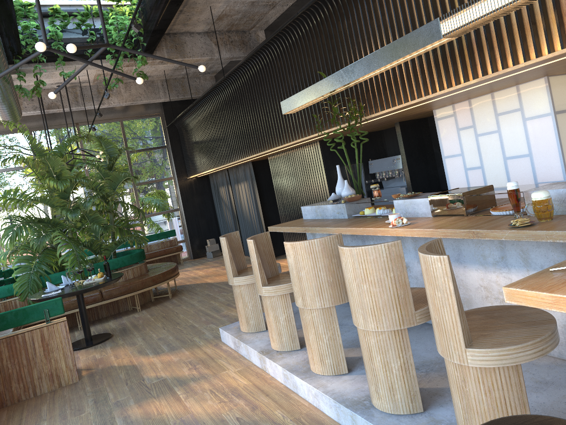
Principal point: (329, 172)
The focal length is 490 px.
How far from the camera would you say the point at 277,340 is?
4142 mm

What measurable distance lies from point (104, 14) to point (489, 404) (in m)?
7.66

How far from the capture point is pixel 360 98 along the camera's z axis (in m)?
5.50

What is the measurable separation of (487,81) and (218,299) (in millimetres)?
5130

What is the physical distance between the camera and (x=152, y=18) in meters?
6.66

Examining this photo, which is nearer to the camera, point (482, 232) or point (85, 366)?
point (482, 232)

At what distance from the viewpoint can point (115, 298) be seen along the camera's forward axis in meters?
7.25

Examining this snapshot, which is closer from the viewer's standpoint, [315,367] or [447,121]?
[315,367]

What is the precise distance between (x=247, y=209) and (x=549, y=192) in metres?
8.36

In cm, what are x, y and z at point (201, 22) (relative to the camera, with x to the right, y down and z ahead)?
(-219, -257, 836)

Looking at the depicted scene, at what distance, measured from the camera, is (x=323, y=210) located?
17.5 feet

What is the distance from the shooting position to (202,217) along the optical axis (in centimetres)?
1258

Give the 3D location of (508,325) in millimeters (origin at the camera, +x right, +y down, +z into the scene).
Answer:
(817, 695, 2238)

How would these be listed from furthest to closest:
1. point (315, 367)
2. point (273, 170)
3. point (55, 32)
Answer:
point (273, 170) > point (55, 32) > point (315, 367)

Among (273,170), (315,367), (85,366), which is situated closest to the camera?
(315,367)

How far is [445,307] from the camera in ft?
7.00

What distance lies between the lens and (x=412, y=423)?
8.66 ft

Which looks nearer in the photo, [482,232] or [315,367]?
[482,232]

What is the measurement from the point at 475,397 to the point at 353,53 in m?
4.00

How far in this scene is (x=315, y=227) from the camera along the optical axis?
4739 mm

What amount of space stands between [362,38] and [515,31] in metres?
1.91

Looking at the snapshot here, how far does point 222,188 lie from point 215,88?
3237 millimetres

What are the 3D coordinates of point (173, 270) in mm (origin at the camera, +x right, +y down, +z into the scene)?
(-2590, 1622, 8157)
